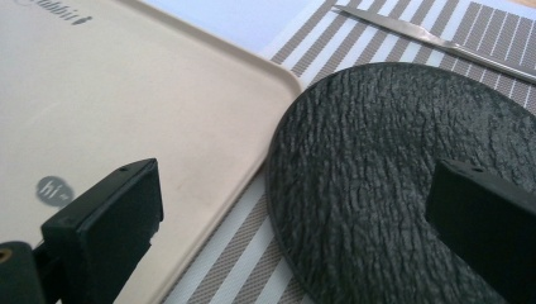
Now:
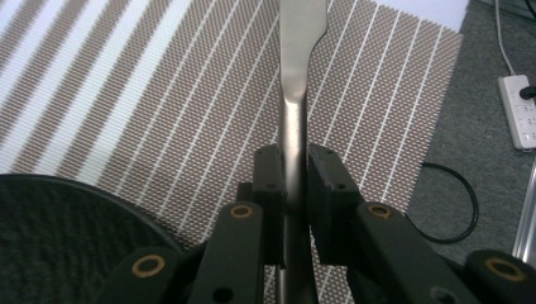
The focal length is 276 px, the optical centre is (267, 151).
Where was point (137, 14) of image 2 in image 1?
[431, 22]
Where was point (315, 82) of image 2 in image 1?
out of view
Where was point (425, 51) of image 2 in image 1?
out of view
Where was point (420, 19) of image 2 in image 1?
out of view
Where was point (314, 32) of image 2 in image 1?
out of view
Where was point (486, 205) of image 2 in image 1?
out of view
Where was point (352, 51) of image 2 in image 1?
out of view
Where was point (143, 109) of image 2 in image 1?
[446, 61]
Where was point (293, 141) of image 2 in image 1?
out of view
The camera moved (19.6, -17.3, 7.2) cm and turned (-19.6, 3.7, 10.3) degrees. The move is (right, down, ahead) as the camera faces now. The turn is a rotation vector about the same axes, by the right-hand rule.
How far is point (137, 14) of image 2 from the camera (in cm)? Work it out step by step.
Match in image 1: (431, 22)
Lens distortion: small
Corrected for the turn = (431, 22) rotated by (19.6, -3.7, -10.3) degrees = (409, -149)
Disparity in x = 409 - 137 = 272 px
Pixels from centre = 409 - 267 = 142 px
Depth = (focal length · move right - pixels from centre · move ahead) / disparity = (276 · 19.6 - 142 · 7.2) / 272 = (5409.6 - 1022.4) / 272 = 4387.2 / 272 = 16.1 cm
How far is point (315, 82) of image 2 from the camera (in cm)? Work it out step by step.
Match in image 1: out of view, so can't triangulate
Depth ≈ 15.2 cm
